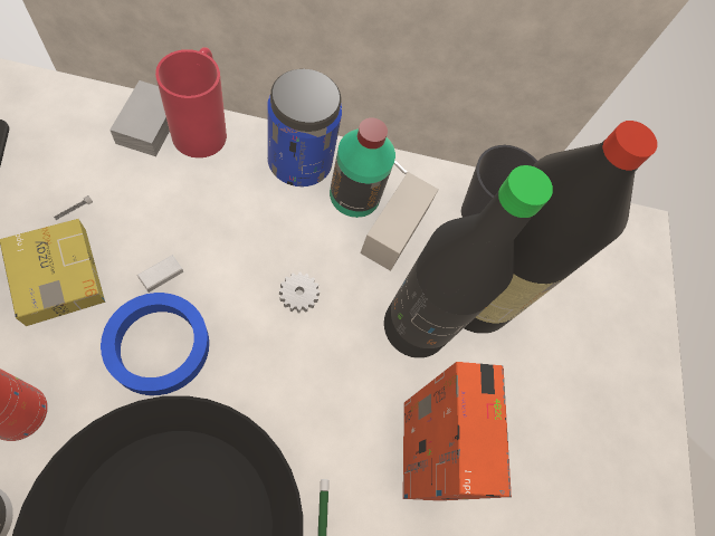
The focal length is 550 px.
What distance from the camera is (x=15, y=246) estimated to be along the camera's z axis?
569 mm

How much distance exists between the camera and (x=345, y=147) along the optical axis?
592 mm

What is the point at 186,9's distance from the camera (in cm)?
100.1

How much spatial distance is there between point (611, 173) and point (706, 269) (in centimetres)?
159.8

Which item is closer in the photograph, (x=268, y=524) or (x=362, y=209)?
(x=268, y=524)

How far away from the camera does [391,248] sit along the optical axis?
2.001 feet

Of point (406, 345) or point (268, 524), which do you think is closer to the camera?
point (268, 524)

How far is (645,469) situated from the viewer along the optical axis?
604 millimetres

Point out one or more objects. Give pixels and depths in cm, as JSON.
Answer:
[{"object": "gear", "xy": [295, 298], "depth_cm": 61.1}, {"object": "jar", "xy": [303, 126], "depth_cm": 57.3}, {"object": "bottle", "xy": [464, 267], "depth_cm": 42.8}, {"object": "box", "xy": [457, 436], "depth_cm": 40.8}]

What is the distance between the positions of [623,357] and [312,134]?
44.4cm

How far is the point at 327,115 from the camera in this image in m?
0.577

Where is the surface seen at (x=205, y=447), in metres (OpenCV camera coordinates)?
(-0.150, 0.176, 0.543)

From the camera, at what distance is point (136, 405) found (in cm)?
51.1

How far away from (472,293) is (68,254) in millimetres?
415

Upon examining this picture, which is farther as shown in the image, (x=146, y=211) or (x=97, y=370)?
(x=146, y=211)

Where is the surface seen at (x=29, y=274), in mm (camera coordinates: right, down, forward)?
(-332, 6, 560)

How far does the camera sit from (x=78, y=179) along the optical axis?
64.1 centimetres

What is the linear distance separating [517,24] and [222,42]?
0.543 m
